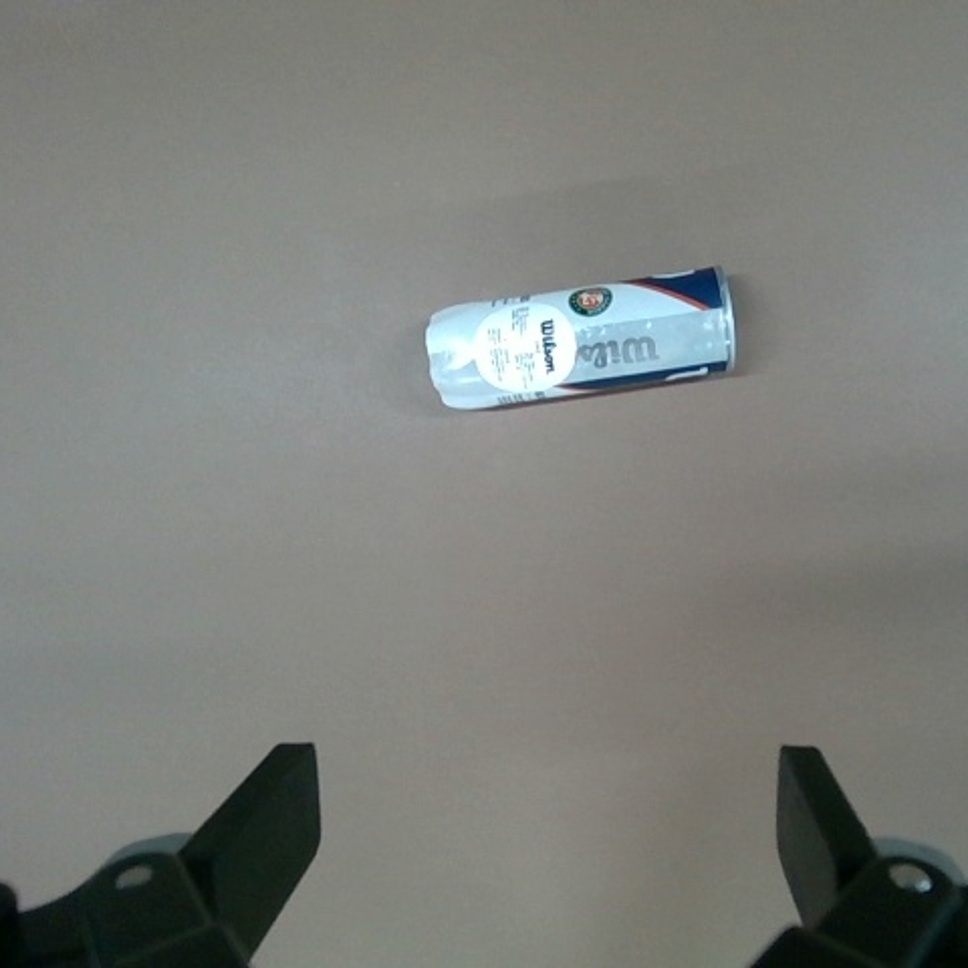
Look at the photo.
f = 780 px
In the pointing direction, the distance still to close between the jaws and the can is 37.7 cm.
